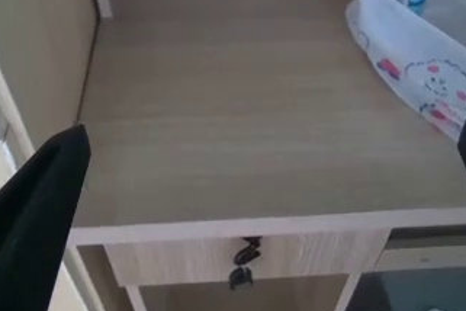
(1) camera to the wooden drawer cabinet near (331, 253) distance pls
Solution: about 50.4 centimetres
